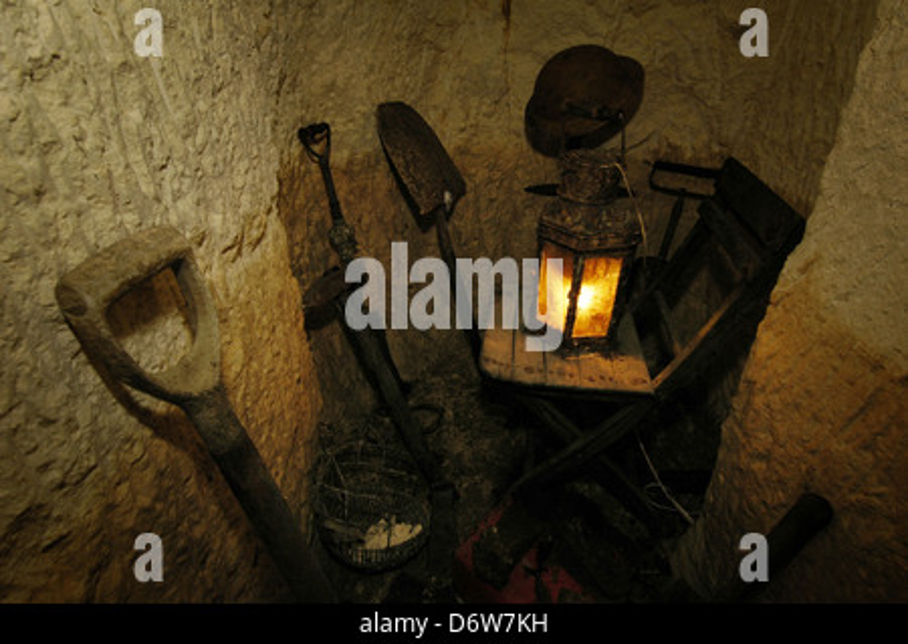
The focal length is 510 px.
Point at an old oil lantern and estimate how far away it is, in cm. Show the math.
Position in the image: (588, 249)
Opposite edges: (580, 350), (596, 152)
Size in pixels = sqrt((596 - 580)**2 + (350 - 152)**2) = 199 px
Real size ~ 30.6 cm
Depth = focal length * real size / size in pixels = 510 * 30.6 / 199 = 78.4 cm
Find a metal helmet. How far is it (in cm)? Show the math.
Position in the image: (582, 99)
Opposite edges: (527, 138), (636, 61)
Size in pixels = sqrt((636 - 527)**2 + (138 - 61)**2) = 133 px
Real size ~ 26.9 cm
Depth = focal length * real size / size in pixels = 510 * 26.9 / 133 = 103.2 cm
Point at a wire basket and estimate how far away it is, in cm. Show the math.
Position in the image: (370, 505)
Opposite edges: (344, 447), (398, 564)
Size in pixels = sqrt((398 - 344)**2 + (564 - 447)**2) = 129 px
Real size ~ 25.9 cm
Depth = focal length * real size / size in pixels = 510 * 25.9 / 129 = 102.4 cm
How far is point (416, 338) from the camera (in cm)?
144.8
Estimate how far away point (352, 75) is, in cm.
103.8
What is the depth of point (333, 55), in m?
0.994
